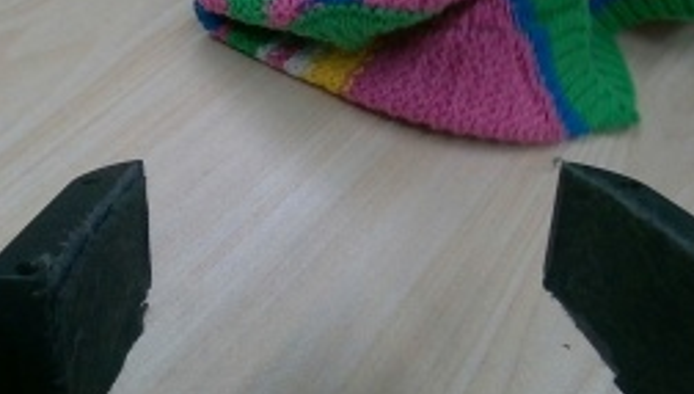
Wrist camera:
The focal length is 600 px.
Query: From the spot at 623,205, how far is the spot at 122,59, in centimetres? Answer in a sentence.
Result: The direct distance between the spot at 623,205 and the spot at 122,59 works out to 15.8 cm.
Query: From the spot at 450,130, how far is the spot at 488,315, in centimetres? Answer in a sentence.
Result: The direct distance between the spot at 450,130 and the spot at 488,315 works out to 5.9 cm.
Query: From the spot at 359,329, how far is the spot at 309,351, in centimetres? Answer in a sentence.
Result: The direct distance between the spot at 359,329 and the spot at 309,351 works out to 1.3 cm.
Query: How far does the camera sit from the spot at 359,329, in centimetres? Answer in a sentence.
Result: In this image, the depth of the spot at 359,329 is roughly 14.9 cm.
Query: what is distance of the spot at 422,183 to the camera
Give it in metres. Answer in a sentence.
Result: Measured from the camera, the spot at 422,183 is 0.176 m away.
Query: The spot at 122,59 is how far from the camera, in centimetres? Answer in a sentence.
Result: From the viewpoint of this photo, the spot at 122,59 is 18.8 cm away.
